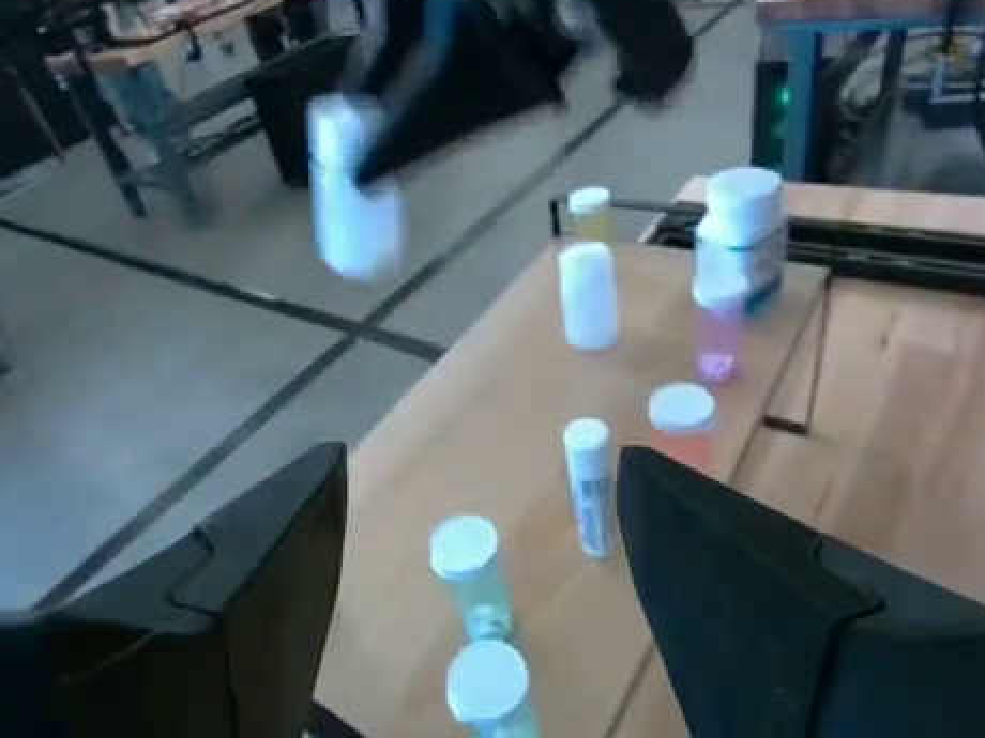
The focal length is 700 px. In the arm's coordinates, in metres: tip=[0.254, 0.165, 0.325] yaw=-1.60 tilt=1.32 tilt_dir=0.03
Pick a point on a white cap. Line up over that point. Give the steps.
White cap: pixel (487, 670)
Going straight down, the gripper lands: below the image
Offset right in the image ≈ -0.023 m
Offset up in the image ≈ 0.045 m
Image right, in the arm's axes = (cos(yaw), sin(yaw)) = (cos(-1.60), sin(-1.60)) = (-0.029, -1.000)
Image up, in the arm's axes = (-sin(yaw), cos(yaw)) = (1.000, -0.029)
Move = offset right * image right + offset up * image up = -0.023 * (-0.029, -1.000) + 0.045 * (1.000, -0.029) = (0.046, 0.022) m
New position = tip + move = (0.254, 0.165) + (0.046, 0.022) = (0.300, 0.187) m
Length of the move = sqrt(0.046^2 + 0.022^2) = 0.051 m
Lined up to begin with (within 0.02 m)? 0.051 >= 0.02, so no
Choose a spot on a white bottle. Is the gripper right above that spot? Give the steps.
White bottle: pixel (358, 212)
Going straight down, the gripper lands: below the image
Offset right in the image ≈ -0.046 m
Offset up in the image ≈ 0.174 m
Image right, in the arm's axes = (cos(yaw), sin(yaw)) = (cos(-1.60), sin(-1.60)) = (-0.029, -1.000)
Image up, in the arm's axes = (-sin(yaw), cos(yaw)) = (1.000, -0.029)
Move = offset right * image right + offset up * image up = -0.046 * (-0.029, -1.000) + 0.174 * (1.000, -0.029) = (0.175, 0.041) m
New position = tip + move = (0.254, 0.165) + (0.175, 0.041) = (0.429, 0.206) m
Length of the move = sqrt(0.175^2 + 0.041^2) = 0.180 m
Lined up (within 0.02 m)? 0.180 >= 0.02, so no
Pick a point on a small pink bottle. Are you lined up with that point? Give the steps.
Small pink bottle: pixel (720, 287)
Going straight down, the gripper lands: below the image
Offset right in the image ≈ 0.128 m
Offset up in the image ≈ 0.285 m
Image right, in the arm's axes = (cos(yaw), sin(yaw)) = (cos(-1.60), sin(-1.60)) = (-0.029, -1.000)
Image up, in the arm's axes = (-sin(yaw), cos(yaw)) = (1.000, -0.029)
Move = offset right * image right + offset up * image up = 0.128 * (-0.029, -1.000) + 0.285 * (1.000, -0.029) = (0.281, -0.136) m
New position = tip + move = (0.254, 0.165) + (0.281, -0.136) = (0.535, 0.029) m
Length of the move = sqrt(0.281^2 + (-0.136)^2) = 0.312 m
Lined up (within 0.02 m)? 0.312 >= 0.02, so no
